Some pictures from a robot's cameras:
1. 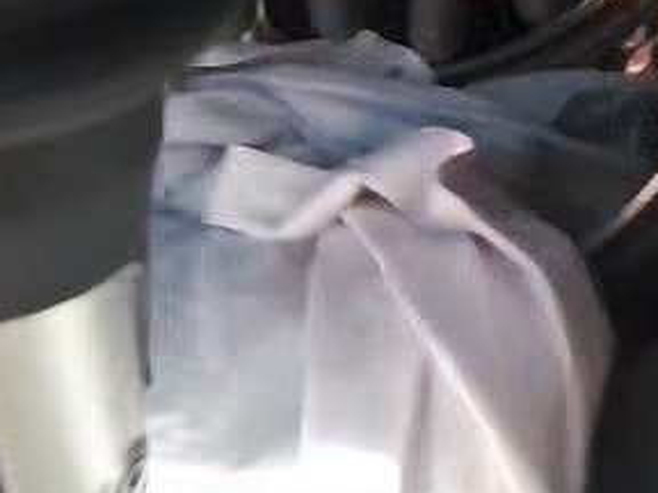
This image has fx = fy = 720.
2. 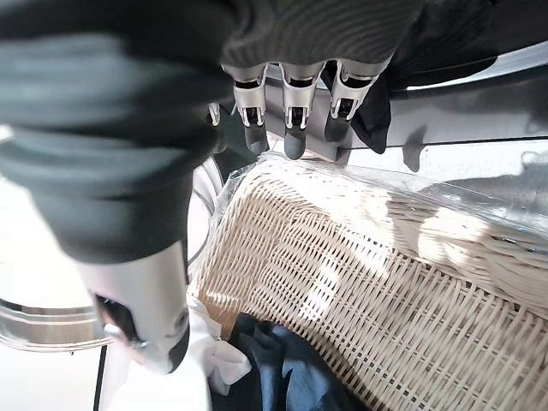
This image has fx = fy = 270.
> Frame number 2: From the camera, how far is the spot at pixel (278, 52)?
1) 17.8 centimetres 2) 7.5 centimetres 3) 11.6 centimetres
2
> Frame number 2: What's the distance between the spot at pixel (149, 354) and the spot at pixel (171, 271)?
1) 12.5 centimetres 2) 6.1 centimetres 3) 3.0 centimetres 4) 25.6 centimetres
3
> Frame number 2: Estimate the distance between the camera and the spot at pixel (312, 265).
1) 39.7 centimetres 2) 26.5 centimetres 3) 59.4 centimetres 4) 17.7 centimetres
2
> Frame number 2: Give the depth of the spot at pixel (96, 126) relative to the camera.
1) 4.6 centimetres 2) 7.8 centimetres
1
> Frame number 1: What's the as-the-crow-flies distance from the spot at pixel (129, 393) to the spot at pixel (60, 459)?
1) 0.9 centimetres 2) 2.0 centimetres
1
